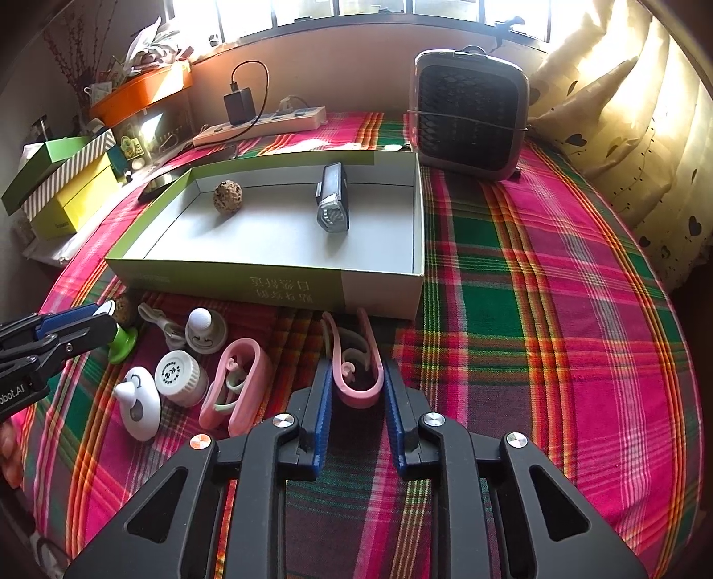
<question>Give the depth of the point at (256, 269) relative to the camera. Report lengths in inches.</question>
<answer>5.2</answer>
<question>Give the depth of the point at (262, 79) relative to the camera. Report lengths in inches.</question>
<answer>17.1</answer>
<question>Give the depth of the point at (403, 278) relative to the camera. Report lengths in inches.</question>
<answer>4.7</answer>
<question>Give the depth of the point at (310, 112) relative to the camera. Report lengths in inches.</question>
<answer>14.6</answer>
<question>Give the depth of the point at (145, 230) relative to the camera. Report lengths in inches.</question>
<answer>7.7</answer>
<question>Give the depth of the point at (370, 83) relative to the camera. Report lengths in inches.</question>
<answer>16.4</answer>
